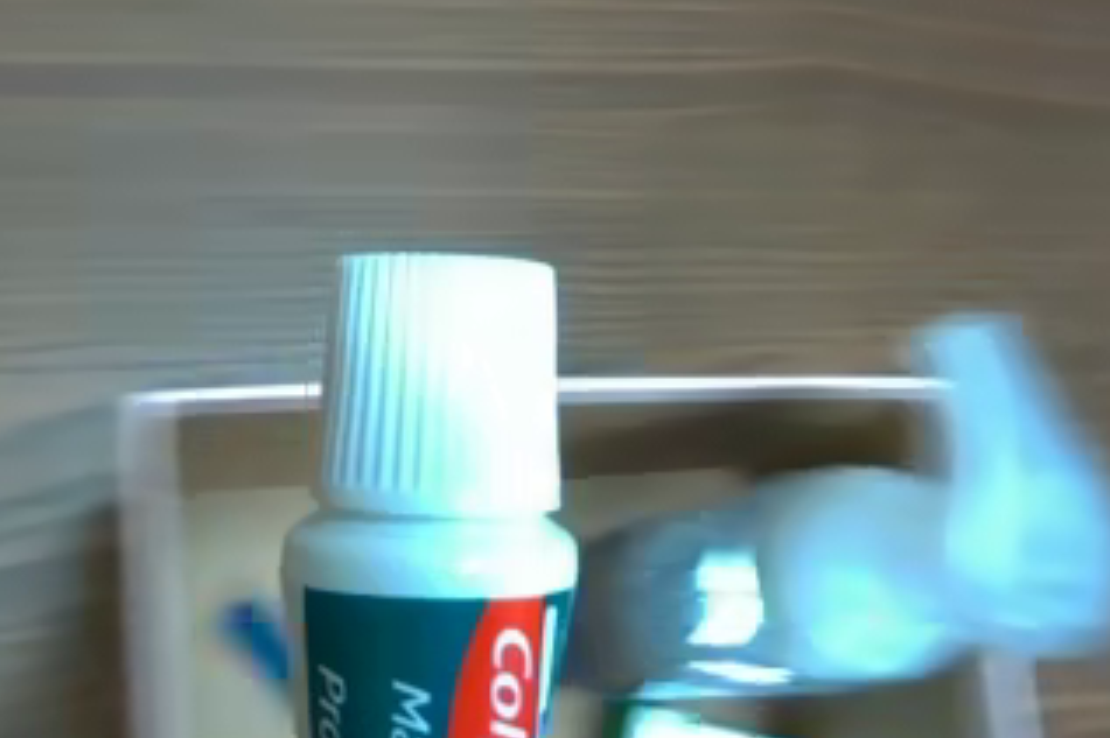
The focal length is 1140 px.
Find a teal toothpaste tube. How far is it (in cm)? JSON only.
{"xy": [432, 554], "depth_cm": 7.4}
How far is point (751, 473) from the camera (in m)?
0.345
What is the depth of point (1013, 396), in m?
0.181
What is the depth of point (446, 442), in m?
0.076
